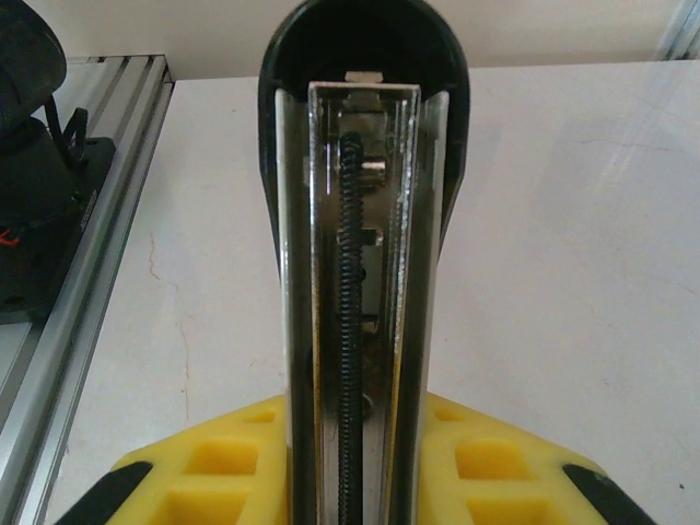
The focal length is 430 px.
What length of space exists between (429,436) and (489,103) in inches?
18.41

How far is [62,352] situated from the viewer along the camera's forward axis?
24.4cm

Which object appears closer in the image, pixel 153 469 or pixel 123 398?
pixel 153 469

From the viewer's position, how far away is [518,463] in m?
0.067

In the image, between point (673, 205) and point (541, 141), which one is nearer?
point (673, 205)

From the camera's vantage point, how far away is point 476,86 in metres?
0.496

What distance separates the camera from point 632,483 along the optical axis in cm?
19.7

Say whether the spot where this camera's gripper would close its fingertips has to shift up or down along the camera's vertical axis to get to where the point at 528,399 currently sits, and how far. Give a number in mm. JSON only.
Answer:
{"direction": "down", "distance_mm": 39}

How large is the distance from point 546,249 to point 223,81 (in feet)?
1.285

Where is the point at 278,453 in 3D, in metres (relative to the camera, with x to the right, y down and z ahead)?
(-0.011, 0.029, 0.066)

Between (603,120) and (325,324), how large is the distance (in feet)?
1.621

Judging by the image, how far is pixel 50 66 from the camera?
255 millimetres

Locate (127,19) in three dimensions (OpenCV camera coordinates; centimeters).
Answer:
(-26.2, -28.9, 50.5)

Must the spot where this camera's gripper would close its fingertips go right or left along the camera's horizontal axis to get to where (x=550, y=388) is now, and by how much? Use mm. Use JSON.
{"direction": "right", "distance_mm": 108}

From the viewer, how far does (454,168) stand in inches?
2.29

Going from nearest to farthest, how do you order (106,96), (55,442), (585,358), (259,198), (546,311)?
(55,442) → (585,358) → (546,311) → (259,198) → (106,96)

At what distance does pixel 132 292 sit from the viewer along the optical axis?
27.2 cm

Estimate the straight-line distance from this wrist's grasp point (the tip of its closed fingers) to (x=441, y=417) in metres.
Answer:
0.023

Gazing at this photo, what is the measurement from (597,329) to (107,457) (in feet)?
0.903

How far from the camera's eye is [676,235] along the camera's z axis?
0.320 metres

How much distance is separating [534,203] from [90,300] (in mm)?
329

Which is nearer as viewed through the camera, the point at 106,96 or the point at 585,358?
the point at 585,358

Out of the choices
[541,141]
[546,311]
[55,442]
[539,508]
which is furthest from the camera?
[541,141]

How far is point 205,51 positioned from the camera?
21.39 inches

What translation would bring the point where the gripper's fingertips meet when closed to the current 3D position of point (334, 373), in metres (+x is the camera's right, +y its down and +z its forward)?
(-0.003, -0.018, -0.032)

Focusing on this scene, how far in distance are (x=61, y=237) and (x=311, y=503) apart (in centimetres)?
30.3

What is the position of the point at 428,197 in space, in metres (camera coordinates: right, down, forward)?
(0.010, -0.008, 0.056)
